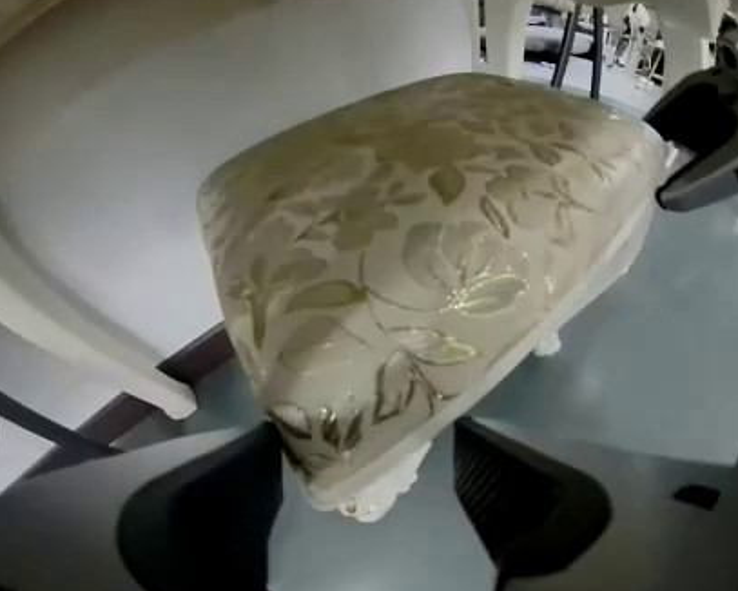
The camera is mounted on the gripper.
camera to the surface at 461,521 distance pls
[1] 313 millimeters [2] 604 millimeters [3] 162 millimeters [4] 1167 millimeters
[1] 313 millimeters
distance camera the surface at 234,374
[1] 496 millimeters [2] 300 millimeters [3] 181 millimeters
[1] 496 millimeters
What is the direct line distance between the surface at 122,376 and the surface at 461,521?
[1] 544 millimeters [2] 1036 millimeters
[1] 544 millimeters
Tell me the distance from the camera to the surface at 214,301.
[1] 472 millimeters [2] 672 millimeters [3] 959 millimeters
[1] 472 millimeters
